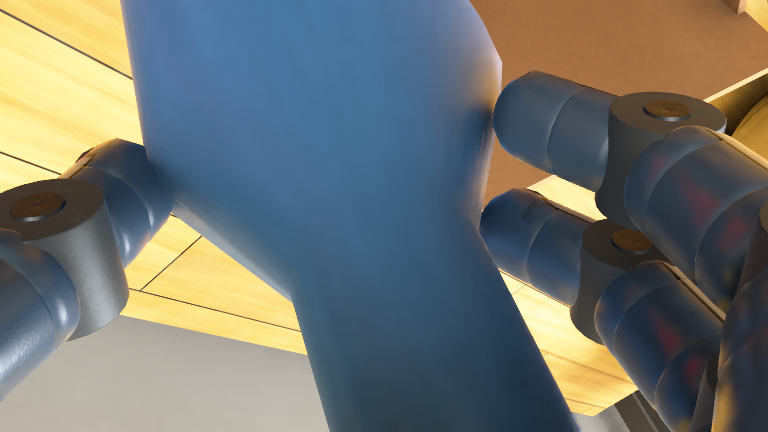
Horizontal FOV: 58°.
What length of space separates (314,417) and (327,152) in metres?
1.381

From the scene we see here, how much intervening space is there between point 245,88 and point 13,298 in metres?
0.042

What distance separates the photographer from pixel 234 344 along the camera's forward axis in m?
1.357

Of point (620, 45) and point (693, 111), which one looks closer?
point (693, 111)

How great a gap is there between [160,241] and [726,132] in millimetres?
855

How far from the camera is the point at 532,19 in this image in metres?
0.545

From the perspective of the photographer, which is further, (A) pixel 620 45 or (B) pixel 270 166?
(A) pixel 620 45

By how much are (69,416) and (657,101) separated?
1.034 m

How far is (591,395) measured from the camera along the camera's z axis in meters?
1.998

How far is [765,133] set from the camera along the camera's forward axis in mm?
920

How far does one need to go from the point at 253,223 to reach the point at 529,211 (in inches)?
1.92

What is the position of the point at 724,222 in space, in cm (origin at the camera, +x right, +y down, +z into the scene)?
(4.0, 0.1, 8.2)

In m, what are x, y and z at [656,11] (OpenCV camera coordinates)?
(0.201, -0.151, 0.516)

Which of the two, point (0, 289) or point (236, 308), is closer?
point (0, 289)

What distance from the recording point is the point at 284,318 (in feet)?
3.392

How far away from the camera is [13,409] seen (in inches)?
35.96

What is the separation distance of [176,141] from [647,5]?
49.0 cm

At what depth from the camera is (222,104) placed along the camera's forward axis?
0.105 m

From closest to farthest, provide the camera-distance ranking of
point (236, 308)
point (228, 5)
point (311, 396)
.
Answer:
point (228, 5)
point (236, 308)
point (311, 396)

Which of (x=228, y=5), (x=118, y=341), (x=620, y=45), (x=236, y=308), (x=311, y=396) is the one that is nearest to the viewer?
(x=228, y=5)

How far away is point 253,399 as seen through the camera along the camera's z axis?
1299 millimetres

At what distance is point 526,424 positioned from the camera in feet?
0.270

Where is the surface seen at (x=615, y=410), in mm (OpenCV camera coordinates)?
(1080, 907, 3266)
